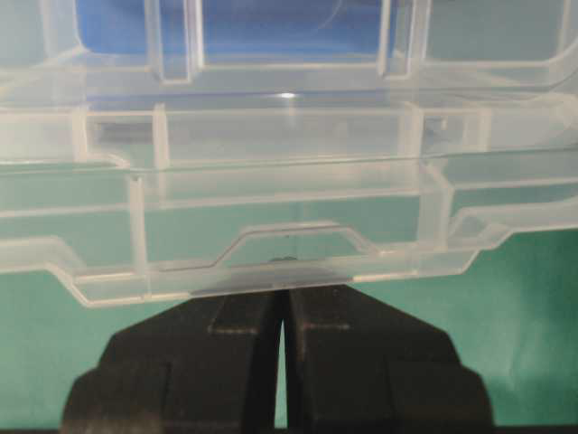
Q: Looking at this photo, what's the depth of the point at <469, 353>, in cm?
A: Around 38.8 cm.
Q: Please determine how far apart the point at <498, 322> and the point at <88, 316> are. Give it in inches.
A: Around 10.1 in.
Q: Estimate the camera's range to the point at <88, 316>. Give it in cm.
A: Around 33.9 cm.
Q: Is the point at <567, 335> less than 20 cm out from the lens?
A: No.
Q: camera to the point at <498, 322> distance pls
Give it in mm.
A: Around 381 mm.
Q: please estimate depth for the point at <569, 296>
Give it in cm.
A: Around 38.0 cm.
